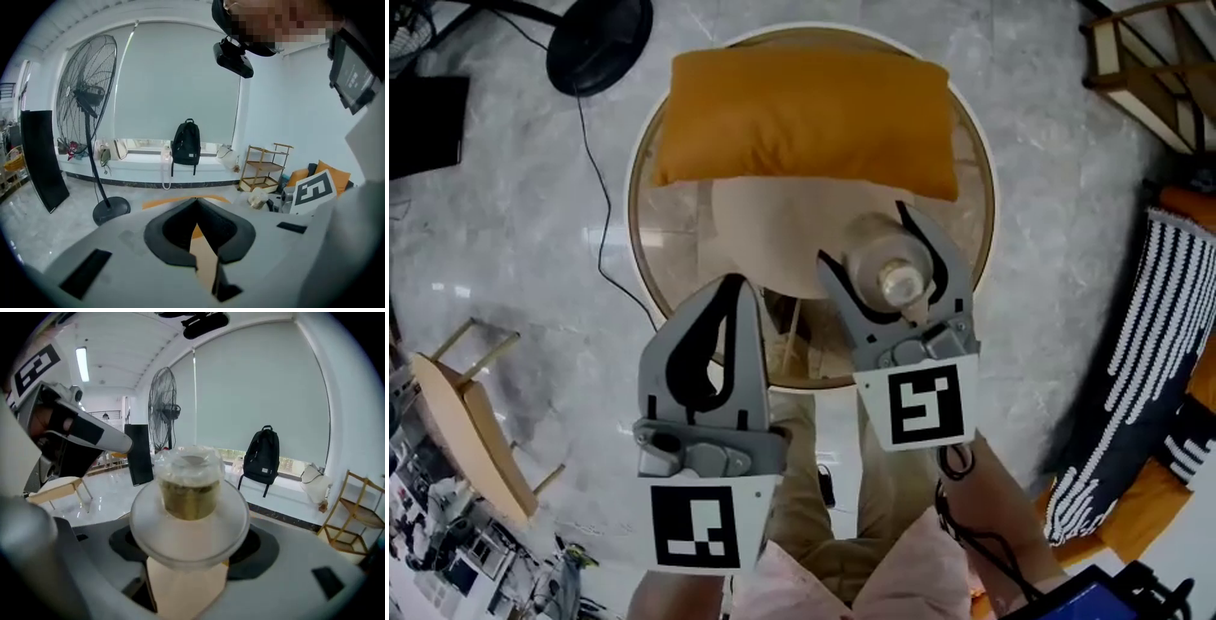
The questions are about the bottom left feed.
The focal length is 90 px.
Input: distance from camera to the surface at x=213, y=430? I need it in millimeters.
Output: 1138 millimeters
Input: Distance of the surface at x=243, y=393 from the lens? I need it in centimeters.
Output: 75.1 centimeters
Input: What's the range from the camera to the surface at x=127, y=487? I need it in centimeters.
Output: 132.1 centimeters
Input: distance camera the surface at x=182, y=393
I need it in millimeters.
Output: 1331 millimeters
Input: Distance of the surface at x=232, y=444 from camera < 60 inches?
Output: yes
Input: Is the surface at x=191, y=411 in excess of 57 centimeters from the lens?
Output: yes
